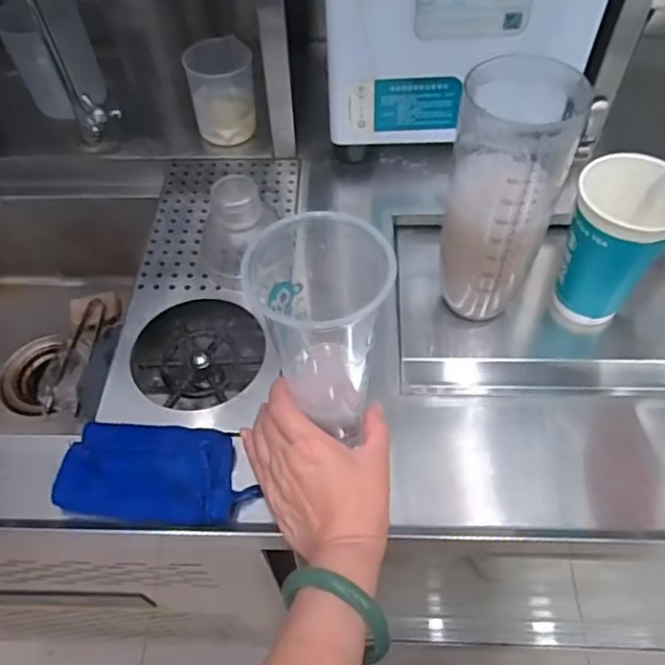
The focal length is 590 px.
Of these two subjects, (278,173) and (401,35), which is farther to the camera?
(278,173)

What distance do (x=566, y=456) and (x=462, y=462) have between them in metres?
0.120

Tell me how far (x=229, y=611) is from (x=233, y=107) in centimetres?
61.1

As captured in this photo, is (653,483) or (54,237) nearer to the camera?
(653,483)

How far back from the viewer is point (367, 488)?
15.46 inches

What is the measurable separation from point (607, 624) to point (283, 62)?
103.3 centimetres

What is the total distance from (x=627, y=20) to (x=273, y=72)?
1.070ft

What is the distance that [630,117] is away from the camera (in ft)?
3.331

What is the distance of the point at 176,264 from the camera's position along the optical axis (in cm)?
58.0

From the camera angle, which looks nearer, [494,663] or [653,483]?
[653,483]

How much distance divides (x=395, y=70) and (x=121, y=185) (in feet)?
1.162

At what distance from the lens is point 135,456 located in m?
0.441

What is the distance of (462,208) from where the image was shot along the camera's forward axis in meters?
0.470

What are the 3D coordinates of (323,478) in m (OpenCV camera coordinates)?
(-0.006, 0.095, 0.388)

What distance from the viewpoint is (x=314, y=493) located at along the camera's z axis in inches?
15.37

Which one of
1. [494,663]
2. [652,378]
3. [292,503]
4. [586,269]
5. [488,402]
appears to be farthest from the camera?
[494,663]

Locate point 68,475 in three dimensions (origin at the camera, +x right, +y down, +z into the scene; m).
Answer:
(-0.191, 0.104, 0.430)

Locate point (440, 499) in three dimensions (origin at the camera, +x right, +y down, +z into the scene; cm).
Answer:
(13.5, 20.9, 74.3)

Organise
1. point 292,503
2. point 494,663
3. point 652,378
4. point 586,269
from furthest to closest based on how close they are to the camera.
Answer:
point 494,663
point 652,378
point 586,269
point 292,503

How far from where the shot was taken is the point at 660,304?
603mm

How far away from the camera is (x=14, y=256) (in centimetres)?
78.0

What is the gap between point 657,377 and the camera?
60.4 cm

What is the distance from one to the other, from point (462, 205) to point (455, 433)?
34.7 cm
